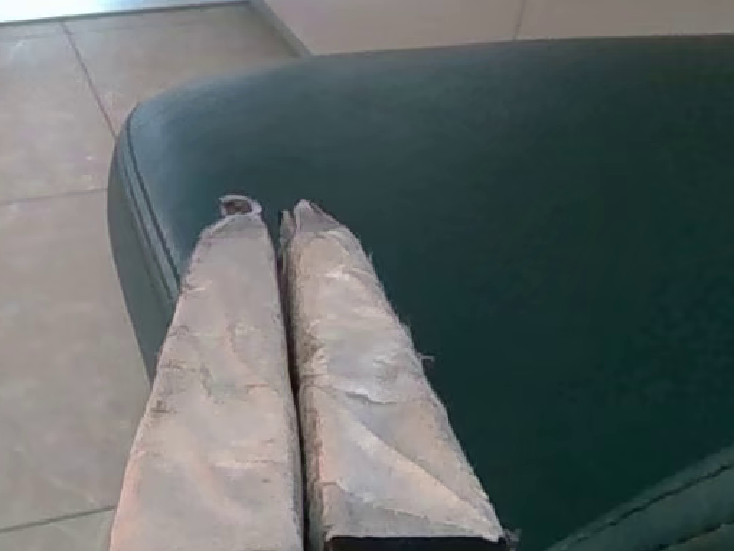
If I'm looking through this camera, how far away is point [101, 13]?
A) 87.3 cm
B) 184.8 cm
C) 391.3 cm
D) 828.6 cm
B

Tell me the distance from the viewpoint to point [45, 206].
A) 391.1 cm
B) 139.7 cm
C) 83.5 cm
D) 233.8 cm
B

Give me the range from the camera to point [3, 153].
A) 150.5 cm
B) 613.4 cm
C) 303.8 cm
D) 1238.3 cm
A

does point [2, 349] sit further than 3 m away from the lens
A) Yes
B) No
B

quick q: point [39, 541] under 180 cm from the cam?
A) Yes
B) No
A

